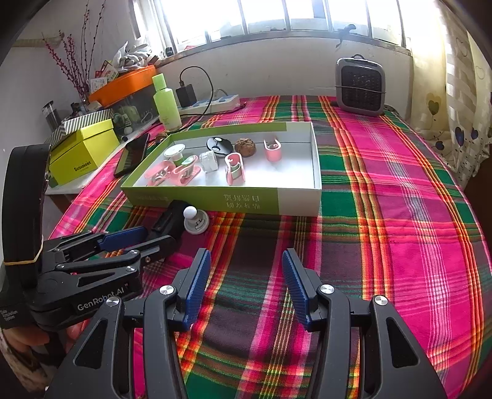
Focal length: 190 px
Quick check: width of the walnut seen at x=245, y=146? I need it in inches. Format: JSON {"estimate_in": 1.1}
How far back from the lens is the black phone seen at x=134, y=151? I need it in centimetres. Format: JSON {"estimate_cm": 35.9}
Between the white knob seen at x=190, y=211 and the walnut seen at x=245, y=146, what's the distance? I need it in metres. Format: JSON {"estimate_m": 0.128}
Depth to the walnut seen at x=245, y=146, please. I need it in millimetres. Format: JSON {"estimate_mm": 246}
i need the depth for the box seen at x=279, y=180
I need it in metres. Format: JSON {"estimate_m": 0.214}
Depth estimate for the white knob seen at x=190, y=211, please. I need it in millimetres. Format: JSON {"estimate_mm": 164}
